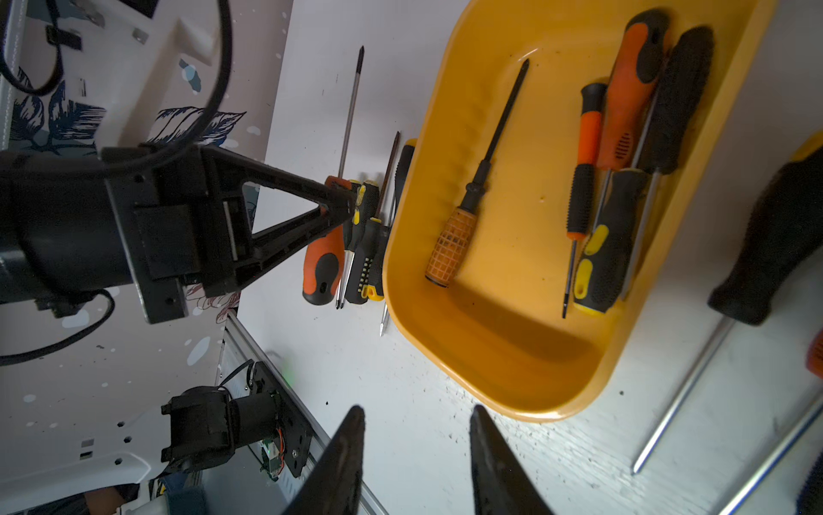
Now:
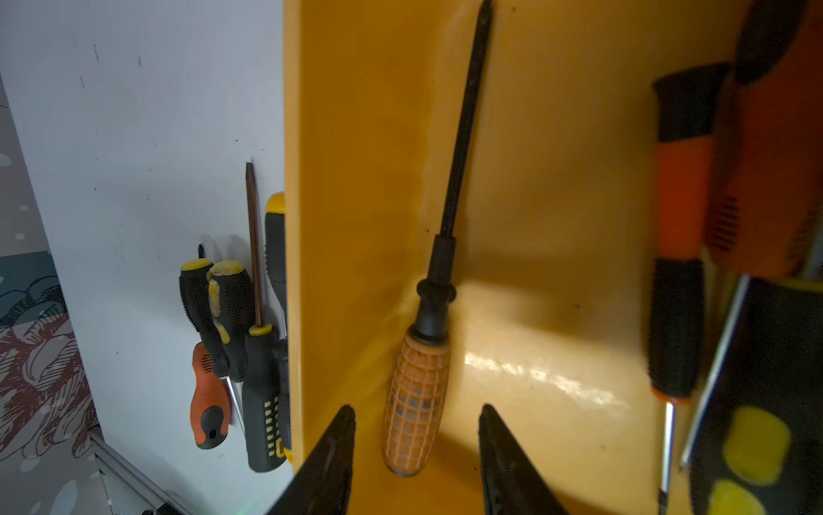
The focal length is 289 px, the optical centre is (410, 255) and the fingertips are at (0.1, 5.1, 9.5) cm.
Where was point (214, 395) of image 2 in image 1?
[335, 244]
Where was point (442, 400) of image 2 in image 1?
[465, 246]
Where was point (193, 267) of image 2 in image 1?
[354, 181]
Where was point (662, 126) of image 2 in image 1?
[582, 108]
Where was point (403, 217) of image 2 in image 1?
[467, 151]
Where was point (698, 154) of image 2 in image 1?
[593, 118]
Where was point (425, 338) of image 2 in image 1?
[465, 209]
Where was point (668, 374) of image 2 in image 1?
[572, 221]
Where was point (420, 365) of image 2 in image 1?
[458, 220]
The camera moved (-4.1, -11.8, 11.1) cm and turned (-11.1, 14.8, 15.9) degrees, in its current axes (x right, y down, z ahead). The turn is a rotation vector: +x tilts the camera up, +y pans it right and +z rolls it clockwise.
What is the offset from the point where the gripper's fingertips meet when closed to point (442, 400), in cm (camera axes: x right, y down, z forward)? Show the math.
In image 1: (465, 246)
Lens distortion: small
Without the rotation = (465, 246) rotated by (11.1, -14.8, -15.9) degrees = (378, 185)
Disparity in y = 185 − 400 = -215 px
Pixels from centre = 185 − 255 = -70 px
Depth = (focal length × move down − pixels from centre × move ahead) ÷ disparity = (289 × (-11.8) − (-70) × 11.1) ÷ (-215) = (-3410.2 − (-777)) ÷ (-215) = -2633.2 ÷ (-215) = 12.2 cm
Right of the camera ≈ 1.3 cm
Down from the camera ≈ 5.7 cm
From the fingertips = (right, down, depth) − fingertips = (1.3, 5.7, 12.2) − (0.1, 5.1, 9.5) = (1.2, 0.6, 2.7) cm
Between the fingers? no
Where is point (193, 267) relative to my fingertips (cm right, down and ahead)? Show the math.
In image 1: (354, 181)
Lens distortion: small, but non-square pixels can throw off triangulation
Estimated depth ≈ 18.2 cm
Right of the camera = (x − centre x) × depth ÷ focal length = (193 − 410) × 18.2 ÷ 289 = -13.7 cm
Down from the camera = (y − centre y) × depth ÷ focal length = (267 − 255) × 18.2 ÷ 289 = 0.8 cm
From the fingertips = (right, down, depth) − fingertips = (-13.7, 0.8, 18.2) − (0.1, 5.1, 9.5) = (-13.8, -4.3, 8.7) cm
Between the fingers? no
